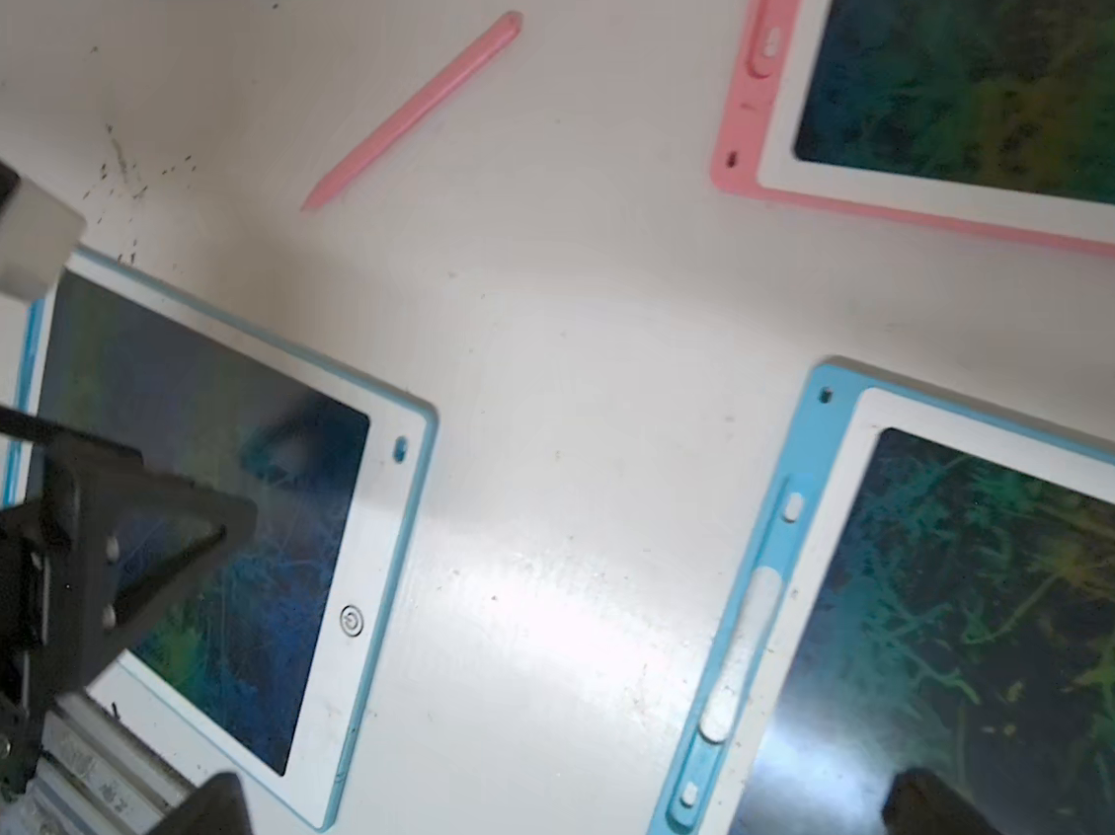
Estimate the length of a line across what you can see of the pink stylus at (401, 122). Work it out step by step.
Actual span ≈ 11.9 cm
Edge pixels: (303, 210), (521, 15)
Span in pixels = √((521 − 303)² + (210 − 15)²) = 292 px
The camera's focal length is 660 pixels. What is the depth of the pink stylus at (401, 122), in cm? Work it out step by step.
Distance = focal length × actual span / span in pixels = 660 × 11.9 / 292 = 26.9 cm
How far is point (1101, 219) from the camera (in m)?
0.174
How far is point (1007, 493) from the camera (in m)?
0.185
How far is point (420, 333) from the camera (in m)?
0.269
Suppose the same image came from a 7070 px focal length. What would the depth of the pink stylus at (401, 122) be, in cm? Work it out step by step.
Distance = focal length × actual span / span in pixels = 7070 × 11.9 / 292 = 288.1 cm
